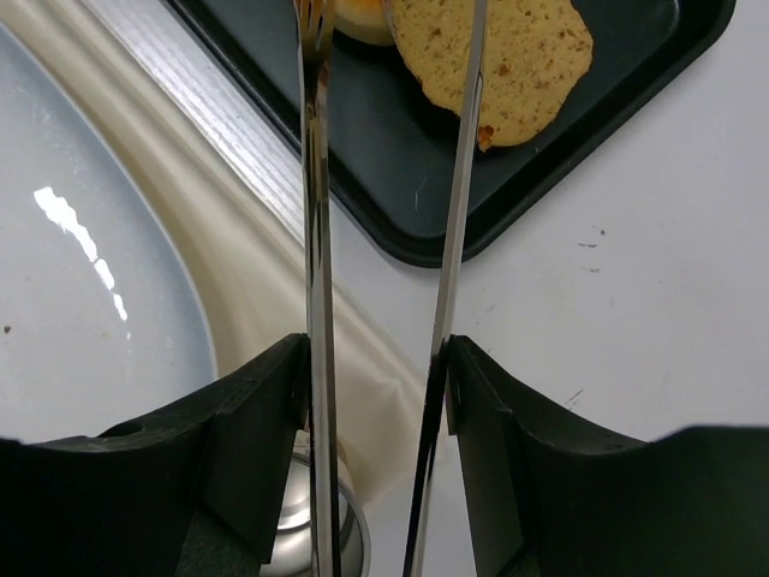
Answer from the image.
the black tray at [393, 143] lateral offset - Right 0.4 cm.
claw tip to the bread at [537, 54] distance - 16.3 cm.
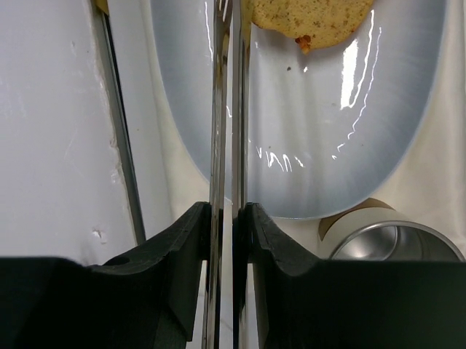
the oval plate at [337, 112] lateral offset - Right 7.9 cm.
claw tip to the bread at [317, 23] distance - 13.9 cm.
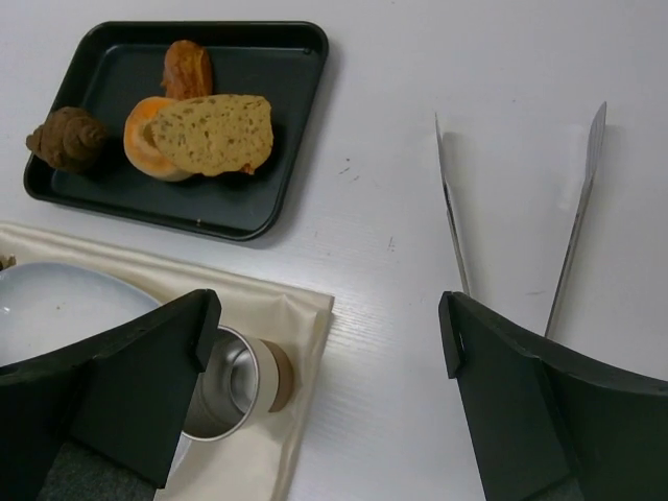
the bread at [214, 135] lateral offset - Left 11.7 cm.
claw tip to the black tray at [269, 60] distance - 38.2 cm.
